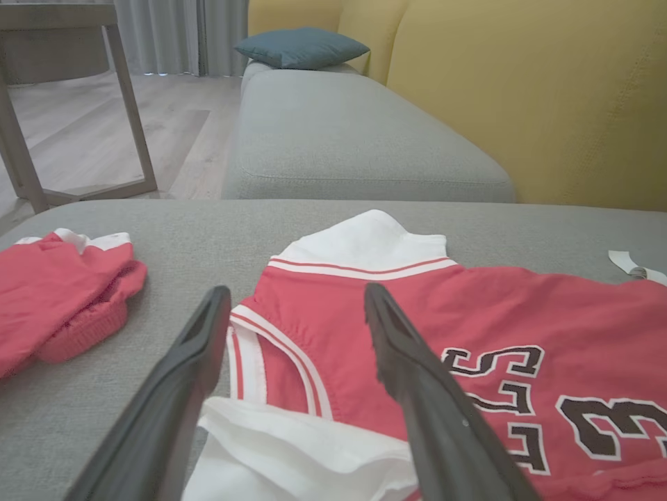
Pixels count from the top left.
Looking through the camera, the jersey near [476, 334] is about 25.0 centimetres away.
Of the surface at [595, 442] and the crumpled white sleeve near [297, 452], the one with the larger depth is the surface at [595, 442].
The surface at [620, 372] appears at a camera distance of 23.4 centimetres.
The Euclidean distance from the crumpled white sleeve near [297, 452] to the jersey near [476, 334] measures 15.7 centimetres.
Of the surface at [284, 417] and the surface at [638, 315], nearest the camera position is the surface at [284, 417].
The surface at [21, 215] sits 96.8 centimetres from the camera.
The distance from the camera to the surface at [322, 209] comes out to 41.3 centimetres.
